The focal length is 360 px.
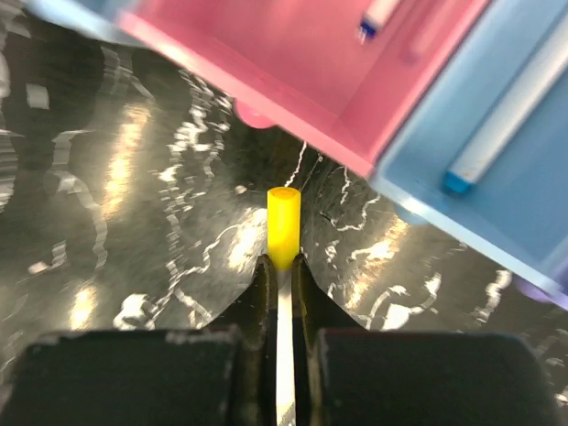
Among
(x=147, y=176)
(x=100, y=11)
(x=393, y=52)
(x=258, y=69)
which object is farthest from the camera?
(x=147, y=176)

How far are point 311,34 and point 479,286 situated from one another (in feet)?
0.552

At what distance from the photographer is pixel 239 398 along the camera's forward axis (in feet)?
0.147

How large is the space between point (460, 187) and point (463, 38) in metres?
0.093

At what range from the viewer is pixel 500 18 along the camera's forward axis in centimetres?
15.1

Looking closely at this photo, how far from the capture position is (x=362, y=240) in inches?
7.75

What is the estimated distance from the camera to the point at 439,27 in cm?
10.3

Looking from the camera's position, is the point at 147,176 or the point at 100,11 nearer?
the point at 100,11

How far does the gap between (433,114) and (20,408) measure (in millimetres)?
176

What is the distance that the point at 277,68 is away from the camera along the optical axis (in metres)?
0.158

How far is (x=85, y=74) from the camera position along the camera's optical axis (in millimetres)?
165

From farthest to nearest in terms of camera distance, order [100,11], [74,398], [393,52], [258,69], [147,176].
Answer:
[147,176] > [258,69] > [393,52] > [100,11] > [74,398]

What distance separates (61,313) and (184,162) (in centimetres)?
12.6

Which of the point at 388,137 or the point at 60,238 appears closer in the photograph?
the point at 388,137

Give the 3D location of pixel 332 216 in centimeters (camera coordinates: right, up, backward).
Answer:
(2.6, -0.2, -19.2)

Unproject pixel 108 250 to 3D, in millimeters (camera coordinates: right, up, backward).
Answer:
(-97, -21, -200)

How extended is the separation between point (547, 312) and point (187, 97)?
0.243 meters

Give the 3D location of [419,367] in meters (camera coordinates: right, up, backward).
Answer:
(0.012, -0.014, -0.031)

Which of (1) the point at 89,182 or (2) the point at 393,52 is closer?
(2) the point at 393,52

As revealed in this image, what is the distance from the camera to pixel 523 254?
0.424 ft

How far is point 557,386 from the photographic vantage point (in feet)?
0.788

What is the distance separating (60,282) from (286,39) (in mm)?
182

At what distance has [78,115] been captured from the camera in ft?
0.564
